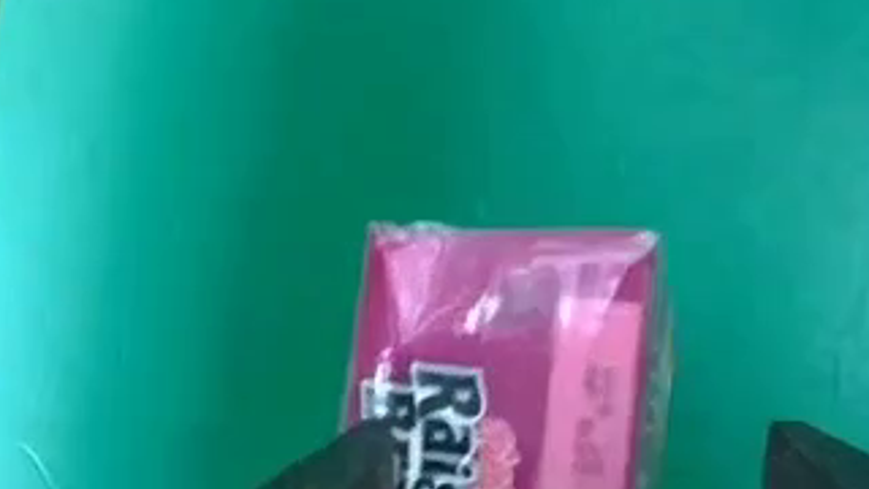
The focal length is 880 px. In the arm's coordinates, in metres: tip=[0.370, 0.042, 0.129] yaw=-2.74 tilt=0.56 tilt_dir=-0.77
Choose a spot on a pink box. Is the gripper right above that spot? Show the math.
Pink box: pixel (514, 482)
Spot straight below the gripper: (593, 457)
Error right in the picture ≈ -0.011 m
Error up in the picture ≈ -0.003 m
Picture right, in the arm's axes = (cos(yaw), sin(yaw)) = (cos(-2.74), sin(-2.74)) = (-0.920, -0.391)
Picture up, in the arm's axes = (-sin(yaw), cos(yaw)) = (0.391, -0.920)
Move = error right × picture right + error up × picture up = -0.011 × (-0.920, -0.391) + (-0.003) × (0.391, -0.920) = (0.009, 0.007) m
Target = tip + move = (0.370, 0.042) + (0.009, 0.007) = (0.379, 0.049) m
Distance to move = √(0.009² + 0.007²) = 0.011 m
Lined up (within 0.02 m)? 0.011 < 0.02, so yes
